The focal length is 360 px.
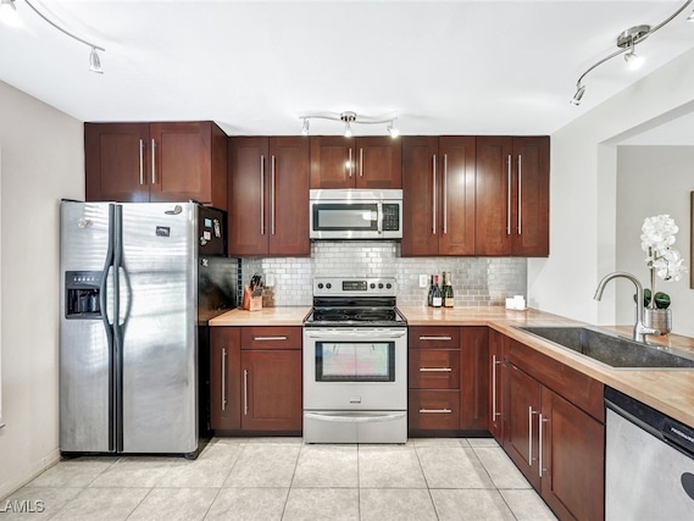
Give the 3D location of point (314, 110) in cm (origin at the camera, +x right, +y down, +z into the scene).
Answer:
(-23, -105, 249)

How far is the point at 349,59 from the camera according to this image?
6.01ft

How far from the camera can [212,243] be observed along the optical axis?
9.01 feet

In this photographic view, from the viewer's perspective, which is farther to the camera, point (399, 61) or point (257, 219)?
point (257, 219)

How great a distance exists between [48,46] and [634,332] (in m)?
3.39

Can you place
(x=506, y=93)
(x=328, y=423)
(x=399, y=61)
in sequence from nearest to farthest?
(x=399, y=61), (x=506, y=93), (x=328, y=423)

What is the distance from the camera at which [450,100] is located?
2.32m

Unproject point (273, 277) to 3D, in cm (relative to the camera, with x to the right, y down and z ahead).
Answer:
(-69, 16, 336)

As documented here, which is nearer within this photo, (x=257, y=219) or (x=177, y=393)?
(x=177, y=393)

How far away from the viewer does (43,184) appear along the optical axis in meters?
2.36

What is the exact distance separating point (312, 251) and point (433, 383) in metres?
1.55

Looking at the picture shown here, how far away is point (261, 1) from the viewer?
144cm

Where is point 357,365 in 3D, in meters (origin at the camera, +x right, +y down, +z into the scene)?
(0.08, 0.79, 2.66)

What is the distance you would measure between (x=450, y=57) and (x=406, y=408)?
2.30m

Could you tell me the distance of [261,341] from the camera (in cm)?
272

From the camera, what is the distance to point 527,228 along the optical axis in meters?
3.00

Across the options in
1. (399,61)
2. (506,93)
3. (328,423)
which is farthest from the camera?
(328,423)

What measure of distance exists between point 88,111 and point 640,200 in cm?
425

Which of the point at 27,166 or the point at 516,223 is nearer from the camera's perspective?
the point at 27,166

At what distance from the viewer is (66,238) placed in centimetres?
245

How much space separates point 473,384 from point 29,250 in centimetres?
315

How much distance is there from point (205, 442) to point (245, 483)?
0.62 meters

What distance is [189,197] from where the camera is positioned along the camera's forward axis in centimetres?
274
